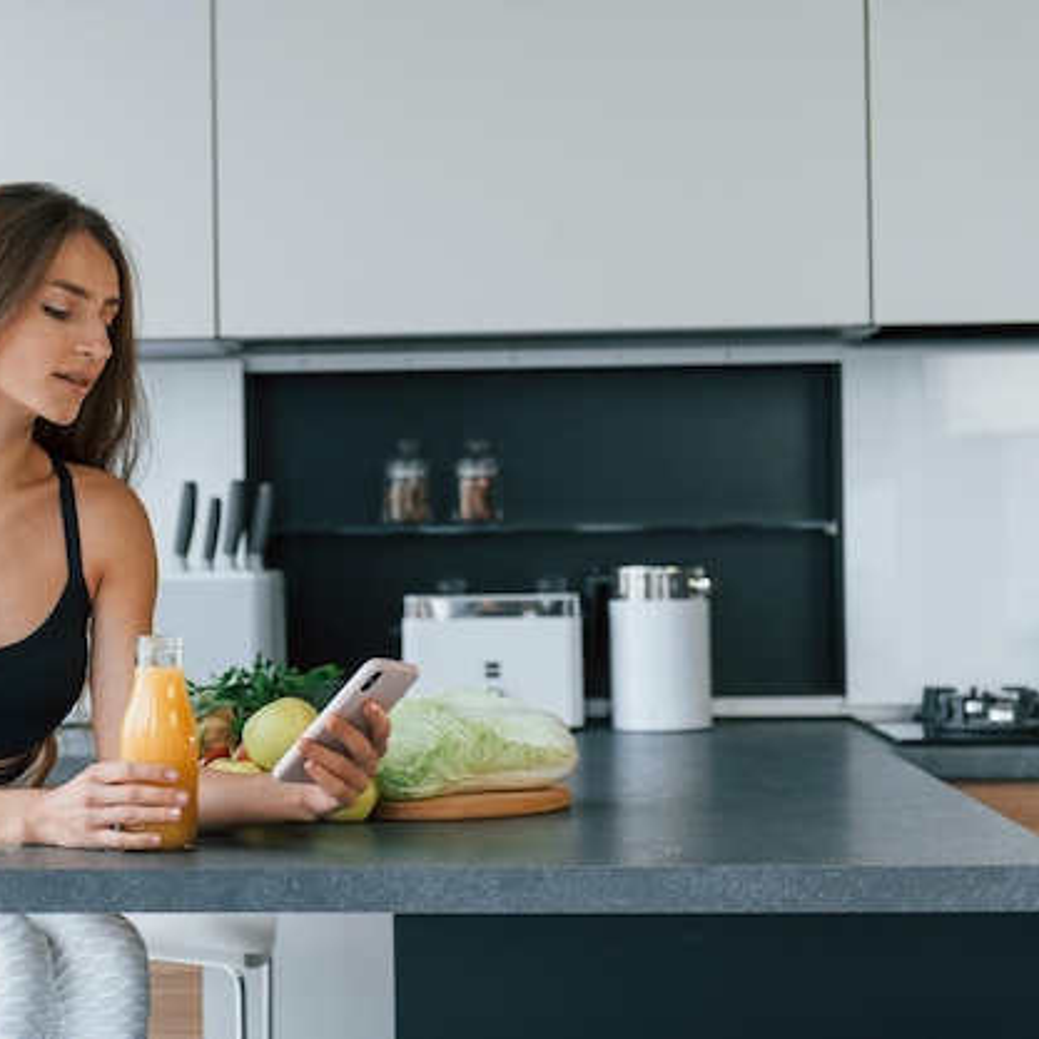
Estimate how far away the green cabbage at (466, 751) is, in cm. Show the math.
Endpoints: (378, 768), (579, 750)
Physical size ≈ 19.5 cm
Size in the image = √((579 - 378)² + (768 - 750)²) = 202 px
Focal length ≈ 2020 px
Depth = focal length · physical size / size in the image = 2020 · 19.5 / 202 = 195.0 cm
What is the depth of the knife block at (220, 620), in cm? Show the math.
Endpoints: (154, 626), (285, 626)
Physical size ≈ 21.7 cm
Size in the image = 285 - 154 = 131 px
Depth = focal length · physical size / size in the image = 2020 · 21.7 / 131 = 334.6 cm
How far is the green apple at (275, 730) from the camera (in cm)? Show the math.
Endpoints: (304, 699), (251, 761)
Physical size ≈ 7.8 cm
Size in the image = √((304 - 251)² + (761 - 699)²) = 82 px
Depth = focal length · physical size / size in the image = 2020 · 7.8 / 82 = 192.1 cm
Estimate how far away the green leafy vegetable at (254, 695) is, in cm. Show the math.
Endpoints: (195, 714), (342, 669)
Physical size ≈ 16.1 cm
Size in the image = √((342 - 195)² + (714 - 669)²) = 154 px
Depth = focal length · physical size / size in the image = 2020 · 16.1 / 154 = 211.2 cm
